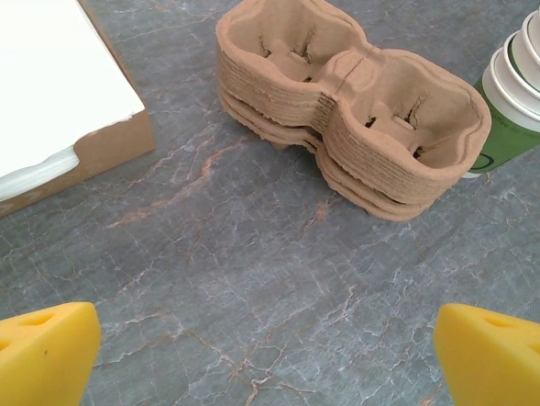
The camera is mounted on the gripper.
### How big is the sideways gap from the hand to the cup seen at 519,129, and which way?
right by 8.2 inches

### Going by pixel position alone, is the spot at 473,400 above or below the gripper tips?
below

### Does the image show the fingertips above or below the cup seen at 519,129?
below

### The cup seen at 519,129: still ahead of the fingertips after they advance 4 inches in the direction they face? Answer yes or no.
yes

